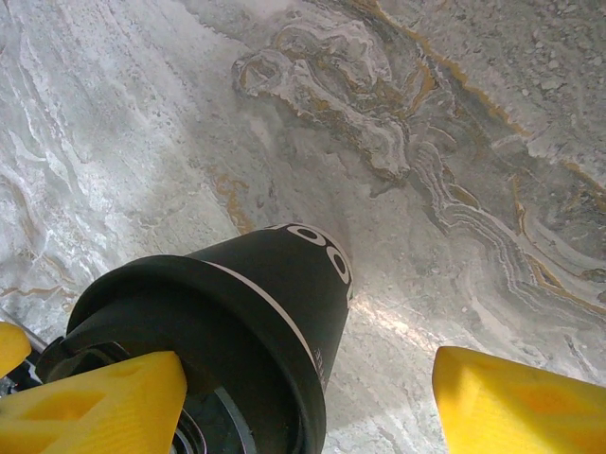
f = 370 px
### how far away is pixel x=436, y=61 from the camera in this shot
A) 162 millimetres
B) 288 millimetres
C) 512 millimetres
A

### Find the depth of pixel x=240, y=363.
A) 479 millimetres
B) 88 millimetres
C) 273 millimetres
D) 155 millimetres
B

### In the actual world, pixel x=59, y=239 is how far from pixel x=504, y=142?
A) 609 millimetres
B) 146 millimetres
C) 298 millimetres
C

### How much is the distance from pixel x=89, y=315 to pixel x=436, y=61?
A) 166 millimetres
B) 81 millimetres
A

### At what distance from the camera does pixel x=504, y=142 appear?
A) 160 millimetres
B) 337 millimetres
A

